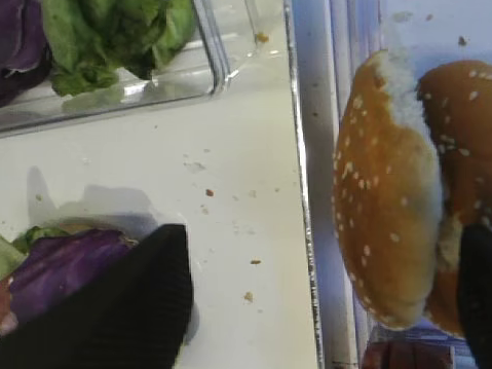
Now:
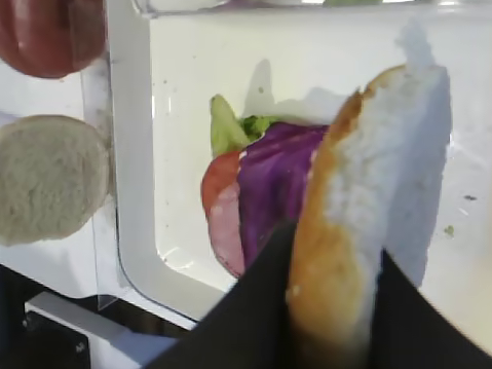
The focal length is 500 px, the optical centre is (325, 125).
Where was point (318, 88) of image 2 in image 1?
[93, 186]
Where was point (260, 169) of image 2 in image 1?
[31, 291]
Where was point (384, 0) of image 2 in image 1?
[124, 93]
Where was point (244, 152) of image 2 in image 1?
[12, 278]
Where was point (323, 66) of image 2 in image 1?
[90, 164]
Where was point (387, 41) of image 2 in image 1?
[141, 130]
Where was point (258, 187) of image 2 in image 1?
[34, 311]
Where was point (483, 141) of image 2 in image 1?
[252, 207]
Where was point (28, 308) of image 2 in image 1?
out of view
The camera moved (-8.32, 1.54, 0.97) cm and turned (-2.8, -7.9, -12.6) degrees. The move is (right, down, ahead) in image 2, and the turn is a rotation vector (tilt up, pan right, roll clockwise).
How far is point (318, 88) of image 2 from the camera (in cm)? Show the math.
Same point in image 1: (93, 186)
Lens distortion: small
With the camera's turn undone = (93, 186) rotated by (2.8, 7.9, 12.6) degrees = (168, 117)
Disparity in x = 168 - 318 = -150 px
Pixels from centre = 168 - 325 = -157 px
Depth = (focal length · move right - pixels from centre · move ahead) / disparity = (500 · (-8.32) - (-157) · 0.97) / (-150) = (-4160 - (-152.29)) / (-150) = -4007.71 / (-150) = 26.7 cm
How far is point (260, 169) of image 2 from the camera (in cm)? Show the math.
Same point in image 1: (31, 291)
Lens distortion: small
With the camera's turn undone = (31, 291) rotated by (2.8, 7.9, 12.6) degrees = (96, 199)
Disparity in x = 96 - 260 = -164 px
Pixels from centre = 96 - 325 = -229 px
Depth = (focal length · move right - pixels from centre · move ahead) / disparity = (500 · (-8.32) - (-229) · 0.97) / (-164) = (-4160 - (-222.13)) / (-164) = -3937.87 / (-164) = 24.0 cm
